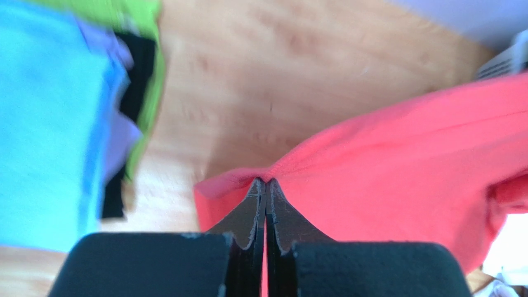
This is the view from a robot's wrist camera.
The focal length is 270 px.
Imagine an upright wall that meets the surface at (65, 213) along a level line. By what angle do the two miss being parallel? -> approx. 62 degrees
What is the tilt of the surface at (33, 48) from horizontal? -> approx. 26 degrees
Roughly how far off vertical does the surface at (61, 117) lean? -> approx. 86 degrees
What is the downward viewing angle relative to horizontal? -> approx. 74 degrees
